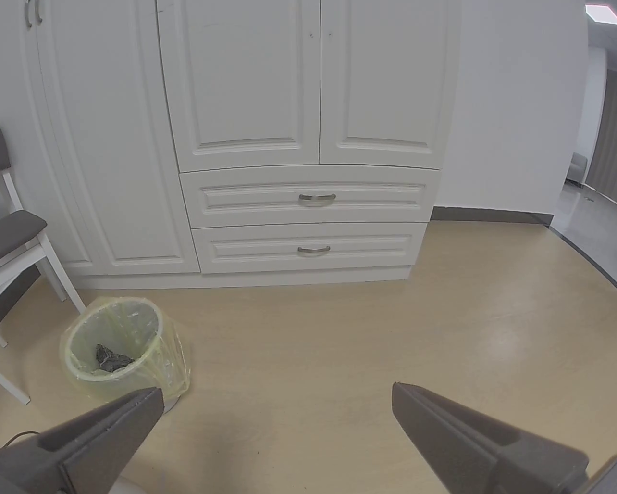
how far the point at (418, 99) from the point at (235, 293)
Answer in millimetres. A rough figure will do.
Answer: 855 millimeters
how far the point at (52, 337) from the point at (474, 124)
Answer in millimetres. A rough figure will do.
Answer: 2190 millimeters
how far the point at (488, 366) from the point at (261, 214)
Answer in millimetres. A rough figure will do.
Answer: 849 millimeters
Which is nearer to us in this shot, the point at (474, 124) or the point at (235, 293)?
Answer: The point at (235, 293)
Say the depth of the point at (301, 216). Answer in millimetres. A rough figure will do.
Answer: 764 millimeters
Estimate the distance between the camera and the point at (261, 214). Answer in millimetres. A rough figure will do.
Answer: 745 millimeters
